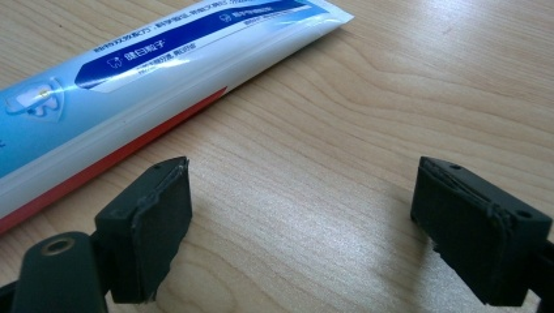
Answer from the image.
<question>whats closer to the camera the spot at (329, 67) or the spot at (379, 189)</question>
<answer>the spot at (379, 189)</answer>
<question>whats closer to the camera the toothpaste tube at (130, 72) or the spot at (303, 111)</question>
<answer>the toothpaste tube at (130, 72)</answer>
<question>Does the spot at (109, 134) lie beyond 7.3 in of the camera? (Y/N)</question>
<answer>N</answer>
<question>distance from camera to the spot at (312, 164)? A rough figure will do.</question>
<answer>That's 4 in.</answer>
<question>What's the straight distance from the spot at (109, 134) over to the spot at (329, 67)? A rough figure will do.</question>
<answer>About 4 in.</answer>
